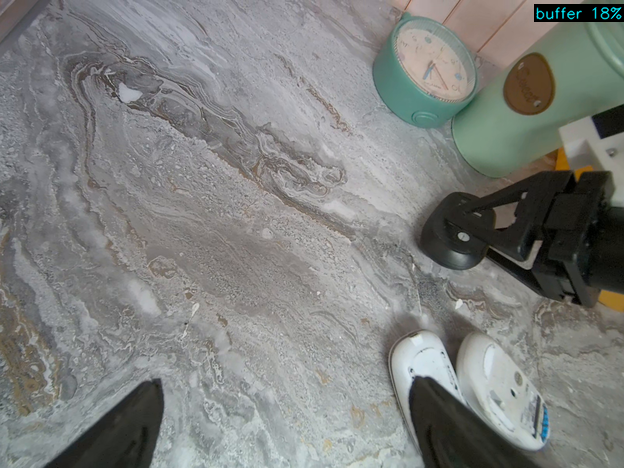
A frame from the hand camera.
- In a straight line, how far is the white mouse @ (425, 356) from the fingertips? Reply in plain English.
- Right now, the white mouse @ (425, 356) is 177 mm from the gripper tips.
